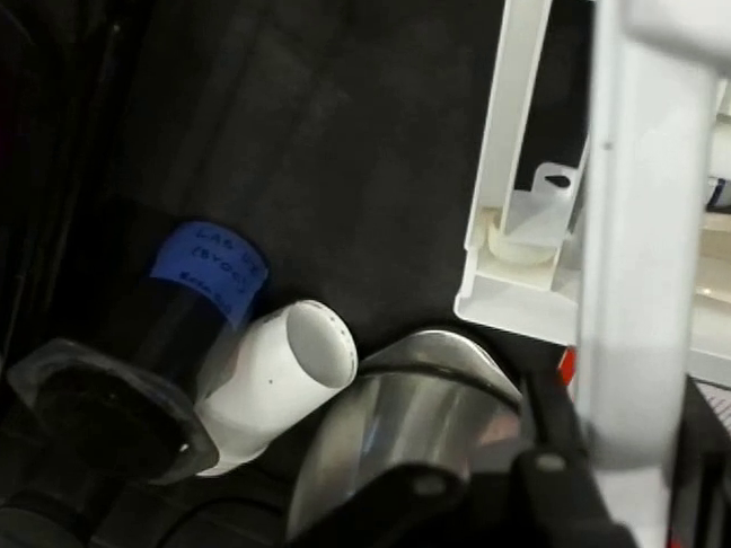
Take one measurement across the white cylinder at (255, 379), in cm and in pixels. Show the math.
Physical size: about 5.3 cm
Edge pixels: (235, 353), (293, 427)
Size in pixels = sqrt((293 - 235)^2 + (427 - 353)^2) = 94 px
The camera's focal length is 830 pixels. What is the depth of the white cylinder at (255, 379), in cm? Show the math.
Depth = focal length * physical size / size in pixels = 830 * 5.3 / 94 = 46.8 cm
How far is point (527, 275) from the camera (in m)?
0.387
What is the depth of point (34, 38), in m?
0.251
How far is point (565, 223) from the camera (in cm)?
36.8
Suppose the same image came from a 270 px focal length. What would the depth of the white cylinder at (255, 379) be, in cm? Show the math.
Depth = focal length * physical size / size in pixels = 270 * 5.3 / 94 = 15.2 cm
